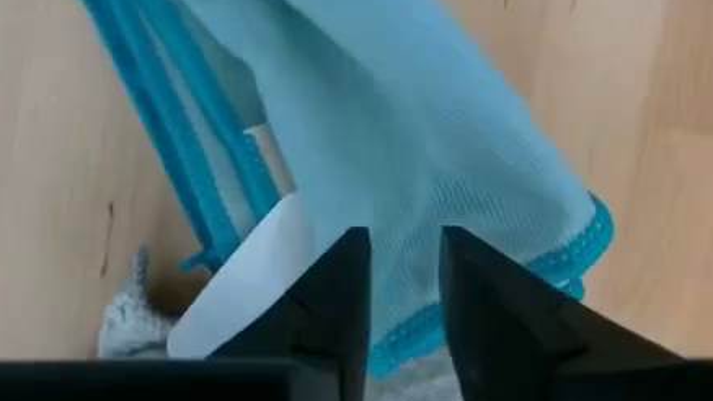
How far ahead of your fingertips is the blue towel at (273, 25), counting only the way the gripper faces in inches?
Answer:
1.6
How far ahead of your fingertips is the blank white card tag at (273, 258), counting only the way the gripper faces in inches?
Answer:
0.8
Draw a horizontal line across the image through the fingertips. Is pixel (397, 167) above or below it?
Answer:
above
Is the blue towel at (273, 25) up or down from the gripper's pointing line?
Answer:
up
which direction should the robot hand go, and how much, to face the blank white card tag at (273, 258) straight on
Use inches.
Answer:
left: 1.2, down: 0.5
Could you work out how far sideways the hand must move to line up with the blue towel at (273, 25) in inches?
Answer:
left: 1.2
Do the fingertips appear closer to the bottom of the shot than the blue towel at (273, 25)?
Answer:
yes
